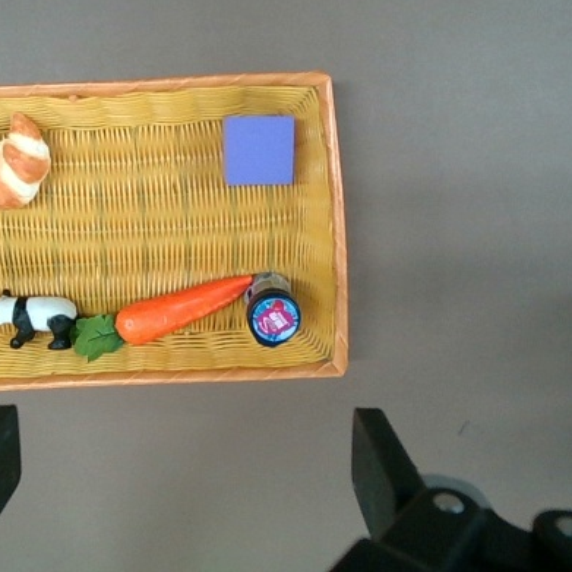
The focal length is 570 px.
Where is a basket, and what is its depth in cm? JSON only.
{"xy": [133, 217], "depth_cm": 57.5}
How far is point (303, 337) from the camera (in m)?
0.565
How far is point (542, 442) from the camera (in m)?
0.622
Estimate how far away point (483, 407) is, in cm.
61.5
